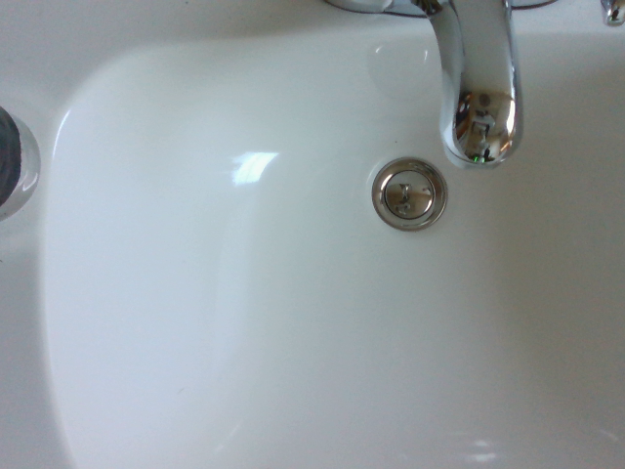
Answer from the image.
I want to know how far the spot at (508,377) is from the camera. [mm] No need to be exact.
Somewhere near 357 millimetres.

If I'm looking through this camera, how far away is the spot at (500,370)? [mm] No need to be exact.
357 millimetres.

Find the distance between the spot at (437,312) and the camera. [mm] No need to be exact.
Approximately 360 millimetres.

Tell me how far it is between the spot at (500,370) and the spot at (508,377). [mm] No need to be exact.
They're about 6 millimetres apart.

